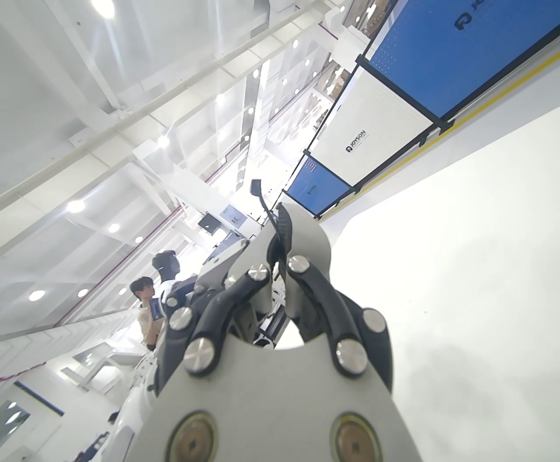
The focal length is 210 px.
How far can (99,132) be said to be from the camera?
193.72 inches

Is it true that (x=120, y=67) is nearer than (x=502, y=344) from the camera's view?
No

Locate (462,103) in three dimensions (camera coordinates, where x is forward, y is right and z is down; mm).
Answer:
(1821, 1648, -1092)

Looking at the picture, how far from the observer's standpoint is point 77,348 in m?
6.22

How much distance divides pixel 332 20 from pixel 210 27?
557.8 centimetres

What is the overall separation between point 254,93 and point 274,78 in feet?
3.31

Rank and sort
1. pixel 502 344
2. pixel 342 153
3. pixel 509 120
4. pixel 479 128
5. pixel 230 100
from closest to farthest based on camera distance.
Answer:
pixel 502 344 < pixel 509 120 < pixel 479 128 < pixel 342 153 < pixel 230 100

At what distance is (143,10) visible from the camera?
14.852 ft

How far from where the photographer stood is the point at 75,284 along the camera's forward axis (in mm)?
5997

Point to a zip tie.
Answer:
(258, 191)

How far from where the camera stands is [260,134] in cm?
829.6

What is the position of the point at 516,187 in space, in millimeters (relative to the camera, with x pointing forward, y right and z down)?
(239, 282, -41)

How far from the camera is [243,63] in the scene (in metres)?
6.79

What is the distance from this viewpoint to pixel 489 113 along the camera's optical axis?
1513 mm

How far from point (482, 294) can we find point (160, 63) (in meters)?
7.82

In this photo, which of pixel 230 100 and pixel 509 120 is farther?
pixel 230 100

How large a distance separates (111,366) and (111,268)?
307.3 cm

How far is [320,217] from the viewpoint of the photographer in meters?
4.19
